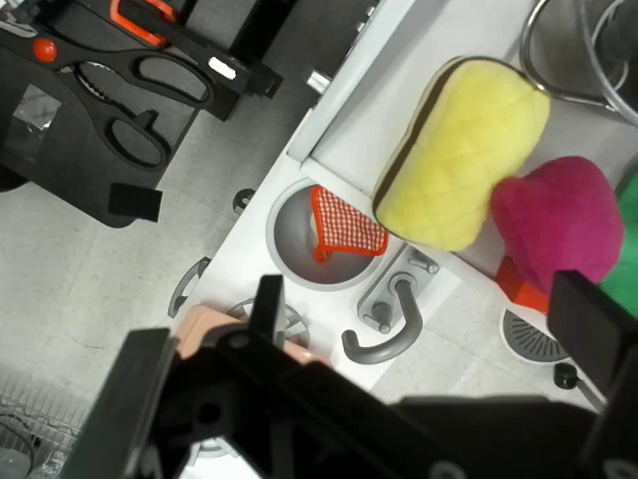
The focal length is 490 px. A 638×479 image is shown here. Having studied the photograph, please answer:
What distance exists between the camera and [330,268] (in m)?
0.705

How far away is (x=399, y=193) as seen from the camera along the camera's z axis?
209 millimetres

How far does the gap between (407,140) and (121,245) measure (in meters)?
1.093

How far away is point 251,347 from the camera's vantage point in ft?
0.364

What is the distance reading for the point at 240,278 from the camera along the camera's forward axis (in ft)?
2.264

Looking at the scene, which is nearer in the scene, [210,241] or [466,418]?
[466,418]

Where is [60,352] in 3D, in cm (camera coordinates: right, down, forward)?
(-66.6, 29.2, 127.5)

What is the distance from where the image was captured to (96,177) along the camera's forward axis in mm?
388

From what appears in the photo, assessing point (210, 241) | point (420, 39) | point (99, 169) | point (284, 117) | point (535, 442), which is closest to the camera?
point (535, 442)

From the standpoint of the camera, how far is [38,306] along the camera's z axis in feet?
4.057

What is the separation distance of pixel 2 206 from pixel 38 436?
589mm

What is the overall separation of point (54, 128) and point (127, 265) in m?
0.871

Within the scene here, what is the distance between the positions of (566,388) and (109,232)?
1.236 m

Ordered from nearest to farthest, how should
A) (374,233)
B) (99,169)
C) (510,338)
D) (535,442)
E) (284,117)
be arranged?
(535,442) → (99,169) → (374,233) → (284,117) → (510,338)

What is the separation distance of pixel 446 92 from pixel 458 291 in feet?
3.585

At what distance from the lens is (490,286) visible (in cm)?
26.1

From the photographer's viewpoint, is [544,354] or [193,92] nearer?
[193,92]

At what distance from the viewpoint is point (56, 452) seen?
1.230m

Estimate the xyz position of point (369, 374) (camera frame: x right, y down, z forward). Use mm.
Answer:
(75, 200, 723)

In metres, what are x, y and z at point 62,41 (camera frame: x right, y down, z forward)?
(-0.181, -0.140, 0.351)

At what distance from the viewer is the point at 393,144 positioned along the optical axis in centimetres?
24.3

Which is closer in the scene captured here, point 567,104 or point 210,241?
point 567,104

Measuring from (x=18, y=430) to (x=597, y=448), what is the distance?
1.506 m
